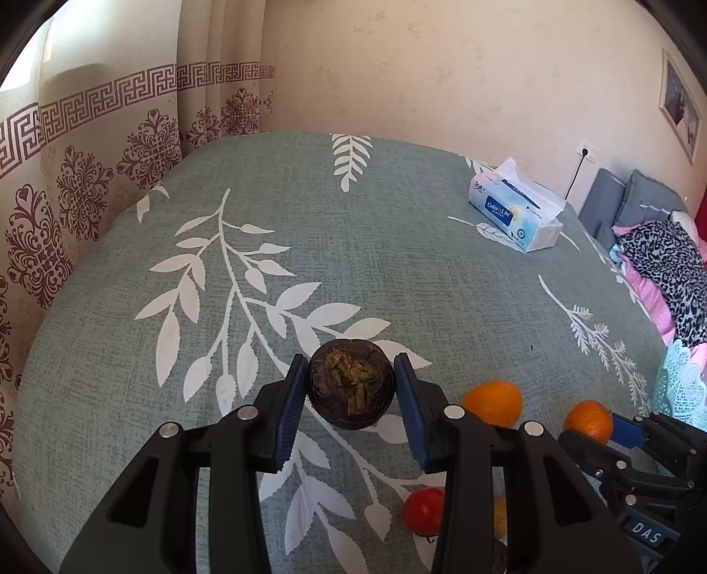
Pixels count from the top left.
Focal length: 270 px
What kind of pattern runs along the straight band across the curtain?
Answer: A Greek key pattern
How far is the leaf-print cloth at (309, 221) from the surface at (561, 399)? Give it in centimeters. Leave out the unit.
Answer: 28.4
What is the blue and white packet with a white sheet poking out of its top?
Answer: It is a pack of tissues.
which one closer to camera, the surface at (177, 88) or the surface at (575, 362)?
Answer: surface at (575, 362)
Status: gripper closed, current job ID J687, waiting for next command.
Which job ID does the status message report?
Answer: The status message reports job ID J687.
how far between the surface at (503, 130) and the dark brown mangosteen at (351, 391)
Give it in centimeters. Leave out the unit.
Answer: 125.7
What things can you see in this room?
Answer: Gripper, round fruits, table, tissues, curtain, picture frame
